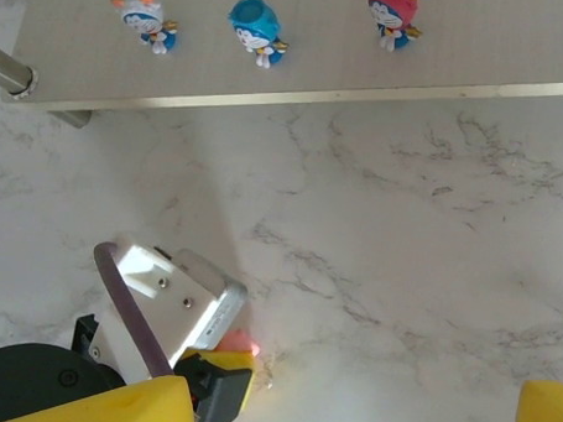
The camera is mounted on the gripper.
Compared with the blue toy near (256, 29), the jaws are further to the right in the image.
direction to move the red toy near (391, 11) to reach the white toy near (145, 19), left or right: left
